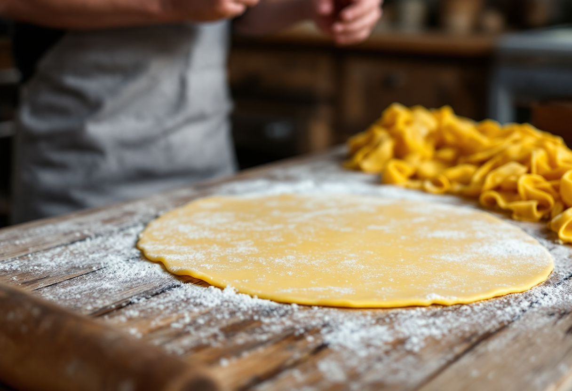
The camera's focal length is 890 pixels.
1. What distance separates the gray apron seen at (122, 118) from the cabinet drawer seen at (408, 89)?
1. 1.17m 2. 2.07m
1. 1.17m
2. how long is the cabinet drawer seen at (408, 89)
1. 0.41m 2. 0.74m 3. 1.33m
1. 0.41m
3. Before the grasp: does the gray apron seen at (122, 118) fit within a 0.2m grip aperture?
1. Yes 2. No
2. No
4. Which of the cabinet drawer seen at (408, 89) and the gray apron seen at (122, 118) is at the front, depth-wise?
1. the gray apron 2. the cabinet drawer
1. the gray apron
